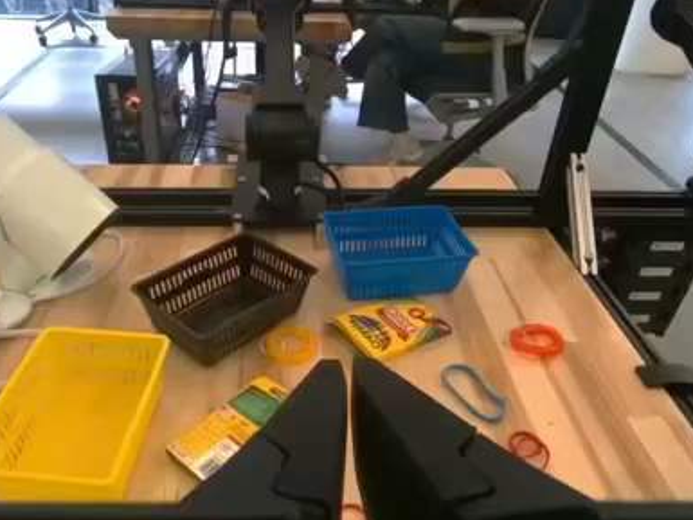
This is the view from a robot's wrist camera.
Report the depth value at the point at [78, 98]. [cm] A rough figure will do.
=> 348
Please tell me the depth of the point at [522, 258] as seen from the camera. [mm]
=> 741
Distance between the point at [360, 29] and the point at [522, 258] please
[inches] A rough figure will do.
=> 65
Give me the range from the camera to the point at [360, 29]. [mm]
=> 2166
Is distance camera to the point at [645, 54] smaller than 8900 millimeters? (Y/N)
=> Y
